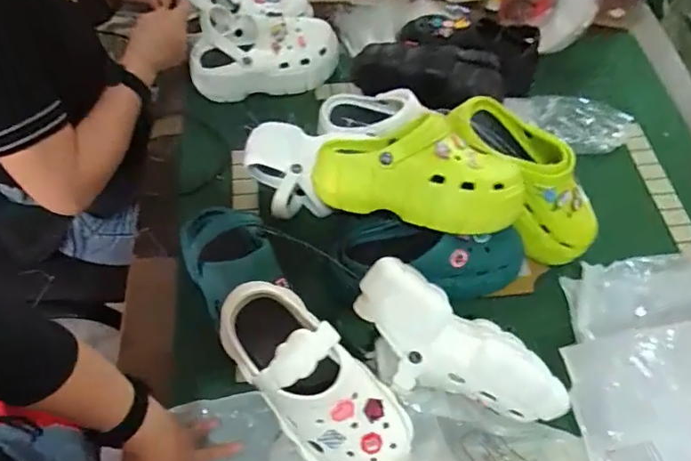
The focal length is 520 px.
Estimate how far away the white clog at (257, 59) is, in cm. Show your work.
Endpoints: (188, 61), (339, 54)
Physical size ≈ 26.2 cm
Apparent size = sqrt((339 - 188)^2 + (61 - 54)^2) = 151 px
Depth = focal length * physical size / apparent size = 520 * 26.2 / 151 = 90.2 cm
